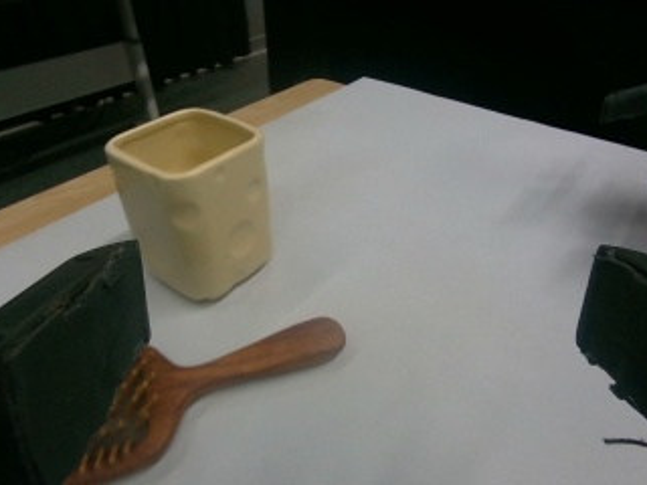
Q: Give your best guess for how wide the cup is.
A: 0.101 m
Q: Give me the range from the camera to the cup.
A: 0.269 m
